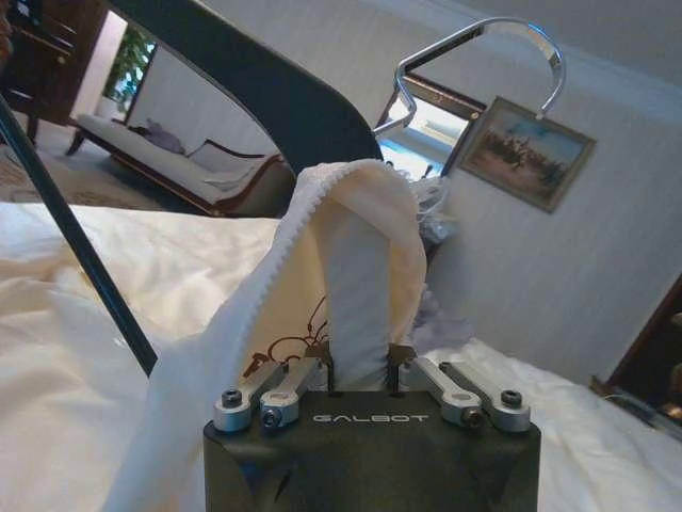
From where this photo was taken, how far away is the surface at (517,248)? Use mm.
3281 mm
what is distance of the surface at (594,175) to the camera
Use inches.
122.4 in
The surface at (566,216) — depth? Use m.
3.174 m
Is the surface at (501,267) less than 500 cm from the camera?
yes
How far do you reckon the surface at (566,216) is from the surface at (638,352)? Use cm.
110.2 cm
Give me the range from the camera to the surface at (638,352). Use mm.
2967 mm
